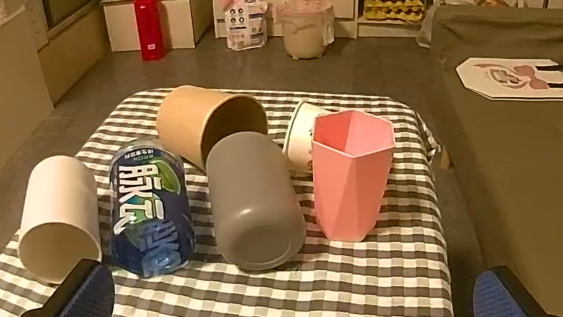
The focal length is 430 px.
If you cut the photo vertically between the grey cup located at (253,206) and the pink faceted cup located at (351,180), would the pink faceted cup located at (351,180) be on the right-hand piece? Answer: yes
Sweeping your eyes across this photo in one direction, from which side, right or left, should you start so that the pink faceted cup located at (351,180) is seen before the grey cup located at (253,206)? Answer: right
